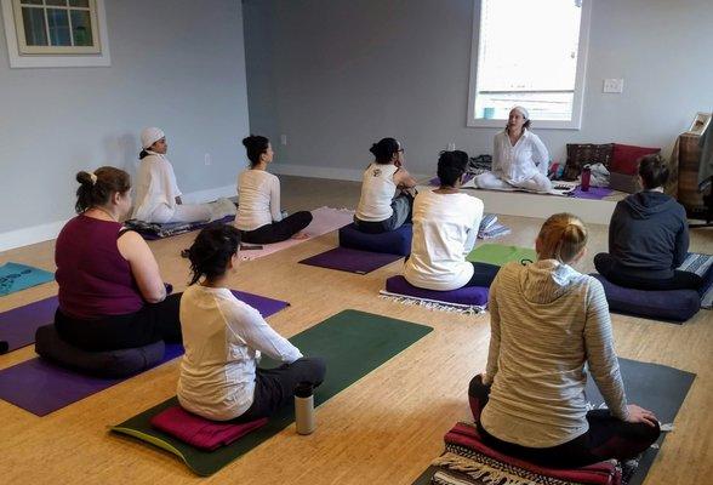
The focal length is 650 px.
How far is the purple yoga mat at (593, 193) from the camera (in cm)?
592.2
